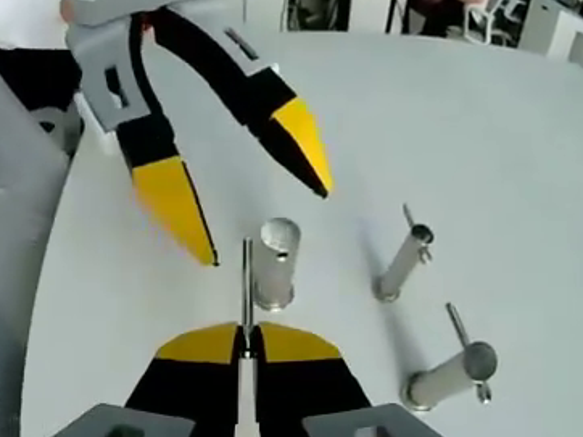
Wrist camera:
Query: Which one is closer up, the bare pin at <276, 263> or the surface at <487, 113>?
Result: The bare pin at <276, 263>.
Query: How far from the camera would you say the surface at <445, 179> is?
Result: 29.0 cm.
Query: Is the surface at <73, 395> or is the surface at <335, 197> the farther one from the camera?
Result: The surface at <335, 197>.
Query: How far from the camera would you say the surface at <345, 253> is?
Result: 23.2 cm.
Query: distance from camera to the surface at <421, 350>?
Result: 19.0 cm.
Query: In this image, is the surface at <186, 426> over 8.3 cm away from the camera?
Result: No.
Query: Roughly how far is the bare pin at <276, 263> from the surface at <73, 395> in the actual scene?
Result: 13.9 cm.
